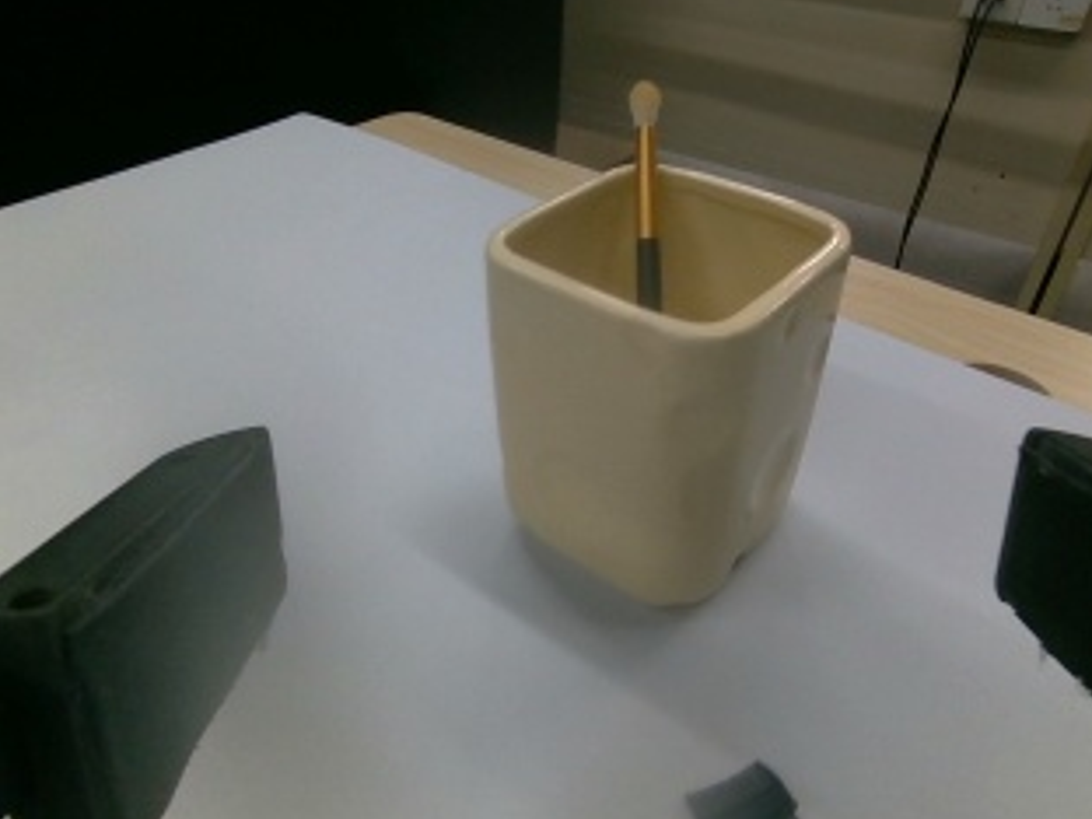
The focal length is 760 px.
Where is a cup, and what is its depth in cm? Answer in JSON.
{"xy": [656, 397], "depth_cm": 18.6}
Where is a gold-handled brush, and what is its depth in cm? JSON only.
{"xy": [645, 99], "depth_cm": 23.7}
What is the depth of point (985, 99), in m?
1.23
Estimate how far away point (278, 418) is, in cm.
32.1
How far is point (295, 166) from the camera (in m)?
0.53
